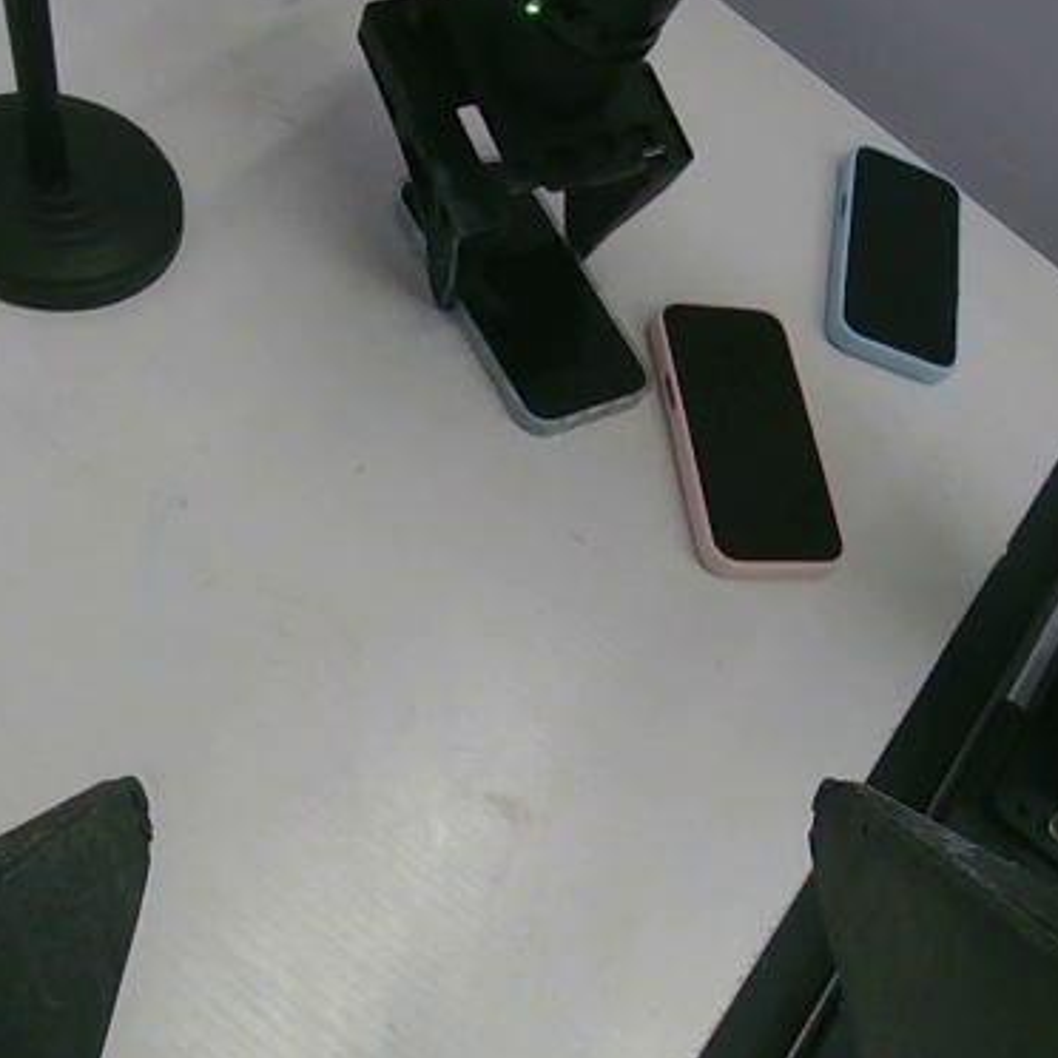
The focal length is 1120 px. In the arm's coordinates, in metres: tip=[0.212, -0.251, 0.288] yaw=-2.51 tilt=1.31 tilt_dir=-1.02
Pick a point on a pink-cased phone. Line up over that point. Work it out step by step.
Pink-cased phone: at (797, 567)
Going straight down, the gripper lands at: (276, 1031)
Offset right in the picture: about 0.223 m
Offset up in the picture: about 0.211 m
Picture right, in the arm's axes = (cos(yaw), sin(yaw)) = (cos(-2.51), sin(-2.51)) = (-0.807, -0.590)
Picture up, in the arm's axes = (-sin(yaw), cos(yaw)) = (0.590, -0.807)
Move = offset right * picture right + offset up * picture up = 0.223 * (-0.807, -0.590) + 0.211 * (0.590, -0.807) = (-0.055, -0.302) m
Goal = tip + move = (0.212, -0.251) + (-0.055, -0.302) = (0.157, -0.553) m
Distance to move = sqrt((-0.055)^2 + (-0.302)^2) = 0.307 m
Lined up already (within 0.02 m)? 0.307 >= 0.02, so no
